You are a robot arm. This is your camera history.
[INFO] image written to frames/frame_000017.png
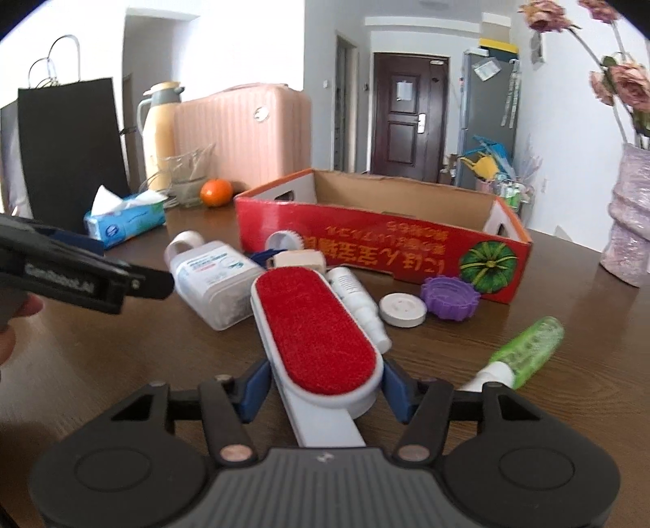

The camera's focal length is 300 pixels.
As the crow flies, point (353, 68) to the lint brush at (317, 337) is 444.7 cm.
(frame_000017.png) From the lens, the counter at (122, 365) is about 20.1 cm away.
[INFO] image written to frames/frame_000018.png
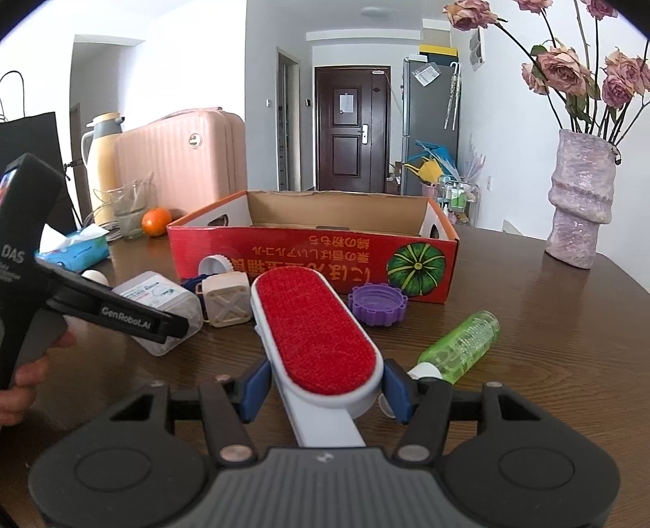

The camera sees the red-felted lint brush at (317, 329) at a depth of 15.0 cm.
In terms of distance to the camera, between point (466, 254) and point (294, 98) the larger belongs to point (294, 98).
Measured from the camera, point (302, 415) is 10.9 cm away.
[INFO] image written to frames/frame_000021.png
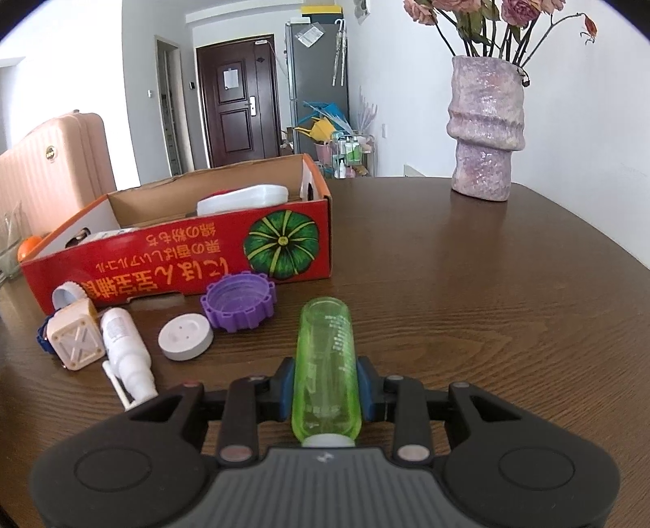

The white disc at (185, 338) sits 19.3 cm from the camera.
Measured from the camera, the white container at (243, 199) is 22.5 cm away.
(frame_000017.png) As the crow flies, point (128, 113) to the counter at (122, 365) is 500.0 cm.
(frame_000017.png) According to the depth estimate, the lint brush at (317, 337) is 14.3 cm from the camera.
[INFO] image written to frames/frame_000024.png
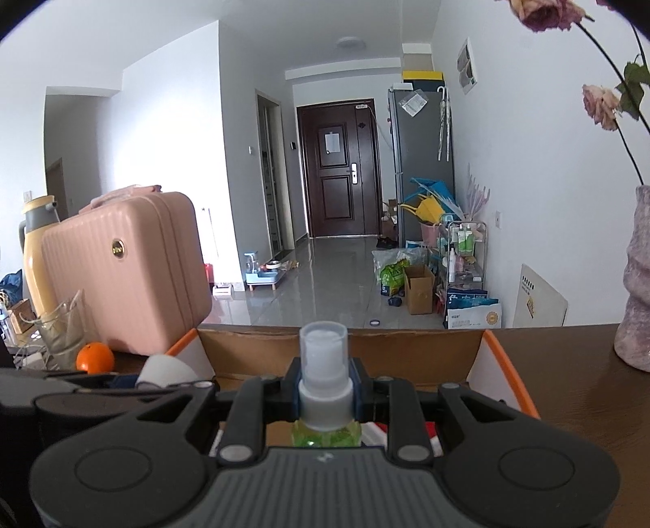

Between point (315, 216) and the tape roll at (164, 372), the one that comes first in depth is the tape roll at (164, 372).
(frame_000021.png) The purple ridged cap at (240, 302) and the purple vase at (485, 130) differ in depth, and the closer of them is the purple ridged cap.
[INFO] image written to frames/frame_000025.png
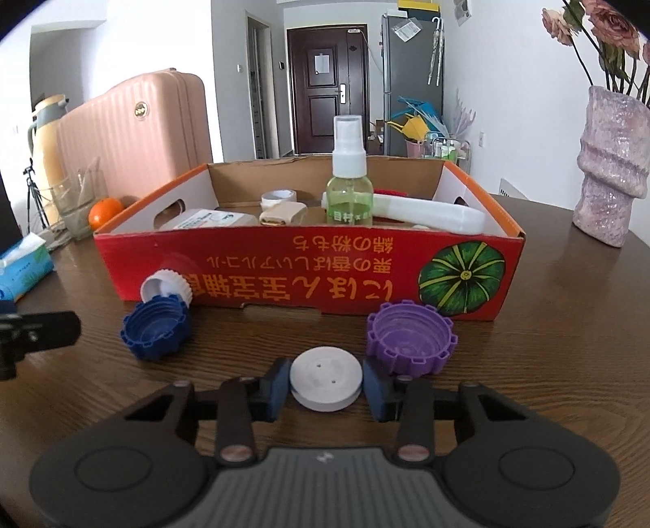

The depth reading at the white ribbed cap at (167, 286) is 20.3 cm.
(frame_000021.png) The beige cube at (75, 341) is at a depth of 16.6 cm.
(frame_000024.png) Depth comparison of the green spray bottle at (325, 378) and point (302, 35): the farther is point (302, 35).
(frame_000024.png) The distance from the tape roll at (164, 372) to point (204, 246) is 286.0 cm.
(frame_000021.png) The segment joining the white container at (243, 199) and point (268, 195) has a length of 3.2 cm.
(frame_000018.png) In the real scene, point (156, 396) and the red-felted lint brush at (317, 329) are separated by 8.8 cm, point to point.
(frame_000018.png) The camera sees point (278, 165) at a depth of 345.1 cm.
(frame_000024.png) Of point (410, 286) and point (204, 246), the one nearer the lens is point (410, 286).
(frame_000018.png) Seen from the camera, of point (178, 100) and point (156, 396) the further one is point (178, 100).
